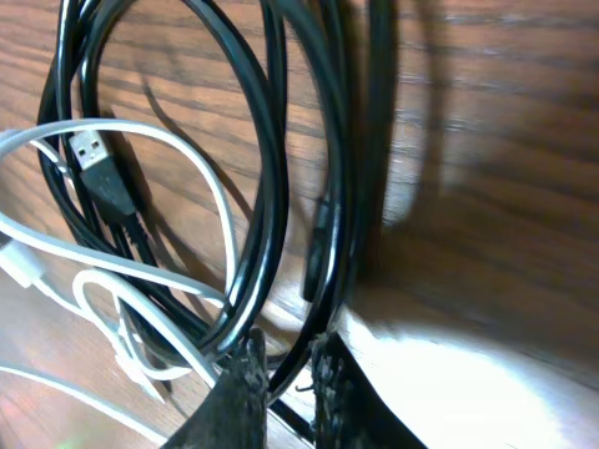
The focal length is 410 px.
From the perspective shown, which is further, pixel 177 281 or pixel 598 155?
pixel 177 281

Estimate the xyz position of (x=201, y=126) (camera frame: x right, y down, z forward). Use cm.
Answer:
(-2.8, -2.8, 11.3)

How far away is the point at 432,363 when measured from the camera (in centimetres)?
9.5

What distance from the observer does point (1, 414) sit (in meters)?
0.359

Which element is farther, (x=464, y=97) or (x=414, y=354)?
(x=414, y=354)

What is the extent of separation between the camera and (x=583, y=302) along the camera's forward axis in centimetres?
7.4

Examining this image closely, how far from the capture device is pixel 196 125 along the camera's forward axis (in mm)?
114

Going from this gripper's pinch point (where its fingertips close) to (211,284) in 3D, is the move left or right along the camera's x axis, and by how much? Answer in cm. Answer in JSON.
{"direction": "left", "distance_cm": 2.4}

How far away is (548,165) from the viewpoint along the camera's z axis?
71mm

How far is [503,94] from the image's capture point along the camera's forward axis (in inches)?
2.82

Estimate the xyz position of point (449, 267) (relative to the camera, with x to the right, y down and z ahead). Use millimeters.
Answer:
(31, 9, 86)

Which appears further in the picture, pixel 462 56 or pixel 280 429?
pixel 280 429

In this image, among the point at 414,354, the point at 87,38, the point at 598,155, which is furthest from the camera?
the point at 87,38

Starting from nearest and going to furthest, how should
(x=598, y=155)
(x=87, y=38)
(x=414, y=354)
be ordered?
(x=598, y=155) → (x=414, y=354) → (x=87, y=38)

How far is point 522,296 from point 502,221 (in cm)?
1.5

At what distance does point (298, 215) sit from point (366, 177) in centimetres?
2.1

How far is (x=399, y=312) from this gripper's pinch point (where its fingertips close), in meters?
0.031

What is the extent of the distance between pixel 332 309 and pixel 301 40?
6.1cm

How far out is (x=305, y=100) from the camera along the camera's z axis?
0.093m

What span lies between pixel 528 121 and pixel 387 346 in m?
0.059

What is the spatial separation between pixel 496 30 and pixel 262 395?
7.9cm

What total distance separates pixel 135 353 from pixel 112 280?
4.5 centimetres

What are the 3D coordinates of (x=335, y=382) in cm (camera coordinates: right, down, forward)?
(0.6, 2.8, 7.2)

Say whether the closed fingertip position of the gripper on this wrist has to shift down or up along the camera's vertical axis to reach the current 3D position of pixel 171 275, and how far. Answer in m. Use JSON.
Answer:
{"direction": "up", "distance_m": 0.020}

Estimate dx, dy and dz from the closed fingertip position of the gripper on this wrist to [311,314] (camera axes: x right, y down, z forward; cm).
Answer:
(0.7, -1.2, 0.5)

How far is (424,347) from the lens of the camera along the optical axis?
95 mm

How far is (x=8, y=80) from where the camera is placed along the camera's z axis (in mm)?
168
